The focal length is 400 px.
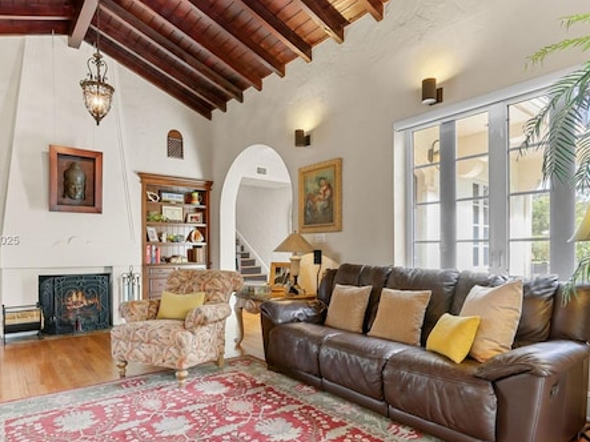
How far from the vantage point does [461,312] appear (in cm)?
277

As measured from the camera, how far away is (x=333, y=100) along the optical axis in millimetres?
4709

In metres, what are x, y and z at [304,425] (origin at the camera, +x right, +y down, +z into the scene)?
(0.06, 1.33, 2.52)

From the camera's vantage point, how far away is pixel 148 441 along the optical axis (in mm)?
2290

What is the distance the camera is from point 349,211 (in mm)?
4472

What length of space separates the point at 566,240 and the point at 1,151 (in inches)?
246

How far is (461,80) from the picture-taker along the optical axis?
353 centimetres

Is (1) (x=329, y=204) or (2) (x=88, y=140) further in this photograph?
(2) (x=88, y=140)

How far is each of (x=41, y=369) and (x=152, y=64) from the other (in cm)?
440

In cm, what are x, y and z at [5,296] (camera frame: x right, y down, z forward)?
(-374, 97, 491)

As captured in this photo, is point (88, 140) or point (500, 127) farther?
point (88, 140)

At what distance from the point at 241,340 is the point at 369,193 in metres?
2.32

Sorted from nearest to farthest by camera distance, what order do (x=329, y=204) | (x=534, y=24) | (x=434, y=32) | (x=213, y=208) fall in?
(x=534, y=24) < (x=434, y=32) < (x=329, y=204) < (x=213, y=208)

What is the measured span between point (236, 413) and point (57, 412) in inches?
50.6

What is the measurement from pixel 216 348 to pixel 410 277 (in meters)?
1.87

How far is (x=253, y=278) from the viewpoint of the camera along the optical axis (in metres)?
8.70

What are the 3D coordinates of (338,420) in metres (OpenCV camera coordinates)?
(0.29, 1.33, 2.61)

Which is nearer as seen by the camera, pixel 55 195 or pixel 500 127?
pixel 500 127

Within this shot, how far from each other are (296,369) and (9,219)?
425 centimetres

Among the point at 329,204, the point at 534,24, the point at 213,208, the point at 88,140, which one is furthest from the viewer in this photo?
the point at 213,208

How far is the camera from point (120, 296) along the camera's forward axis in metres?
5.79

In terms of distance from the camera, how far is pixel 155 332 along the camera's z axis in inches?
132

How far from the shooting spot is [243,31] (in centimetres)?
501
